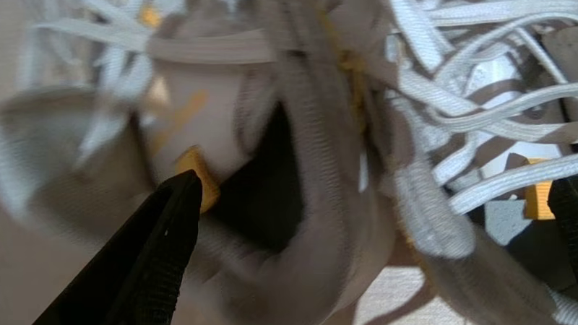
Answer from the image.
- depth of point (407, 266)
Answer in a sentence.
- Point (407, 266) sits about 26.7 cm away.
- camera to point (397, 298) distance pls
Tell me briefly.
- About 27.0 cm.
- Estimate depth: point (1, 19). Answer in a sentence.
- It's about 28.4 cm away.
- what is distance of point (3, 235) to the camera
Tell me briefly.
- About 29.9 cm.
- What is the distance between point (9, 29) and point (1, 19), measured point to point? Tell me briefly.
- Just about 0.7 cm.
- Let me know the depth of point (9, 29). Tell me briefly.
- 28.4 cm.
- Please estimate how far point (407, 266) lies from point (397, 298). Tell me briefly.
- About 2.2 cm, straight-line.
